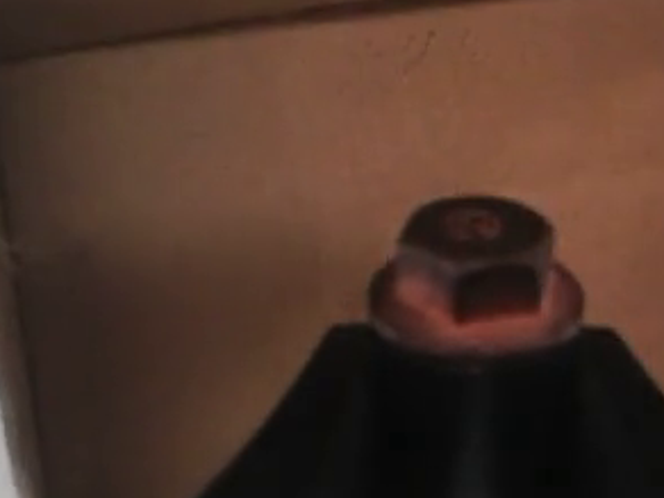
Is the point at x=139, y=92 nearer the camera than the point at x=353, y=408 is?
No
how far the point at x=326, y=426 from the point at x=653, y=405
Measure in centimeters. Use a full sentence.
A straight line from the point at x=326, y=426 to the point at x=653, y=405 would be 2.8 centimetres long.
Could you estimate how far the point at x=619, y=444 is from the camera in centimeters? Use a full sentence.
Seen from the camera, the point at x=619, y=444 lies at a depth of 9.1 centimetres.
